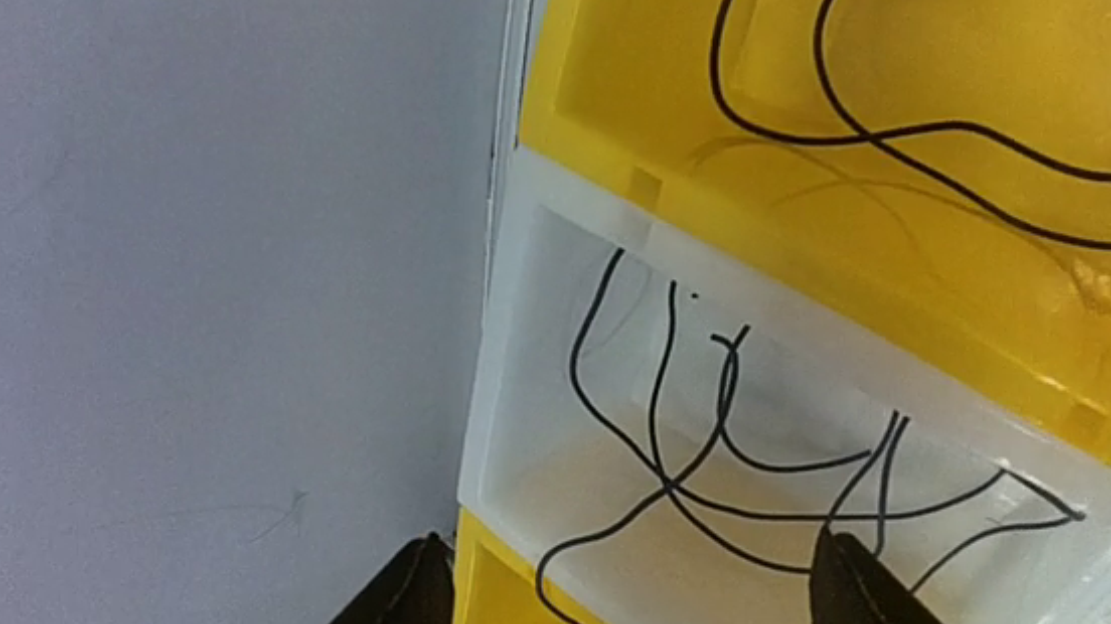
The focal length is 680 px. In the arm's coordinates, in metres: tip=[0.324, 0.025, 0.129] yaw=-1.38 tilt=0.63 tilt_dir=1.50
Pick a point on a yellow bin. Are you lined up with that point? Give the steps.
Yellow bin: at (1083, 61)
Where the gripper would land, going straight down: (867, 309)
Offset right in the image ≈ 0.053 m
Offset up in the image ≈ 0.074 m
Image right, in the arm's axes = (cos(yaw), sin(yaw)) = (cos(-1.38), sin(-1.38)) = (0.190, -0.982)
Image up, in the arm's axes = (-sin(yaw), cos(yaw)) = (0.982, 0.190)
Move = offset right · image right + offset up · image up = 0.053 · (0.190, -0.982) + 0.074 · (0.982, 0.190) = (0.083, -0.038) m
New position = tip + move = (0.324, 0.025) + (0.083, -0.038) = (0.407, -0.013) m
Distance to move = √(0.083² + (-0.038)²) = 0.091 m
Lined up (within 0.02 m)? 0.091 ≥ 0.02, so no
